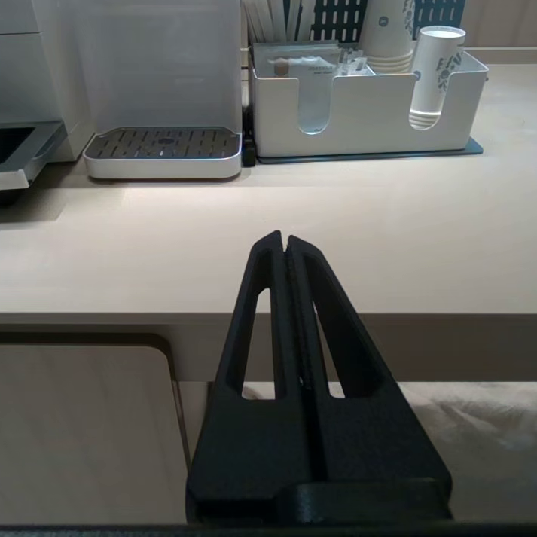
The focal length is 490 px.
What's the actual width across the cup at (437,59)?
0.046 meters

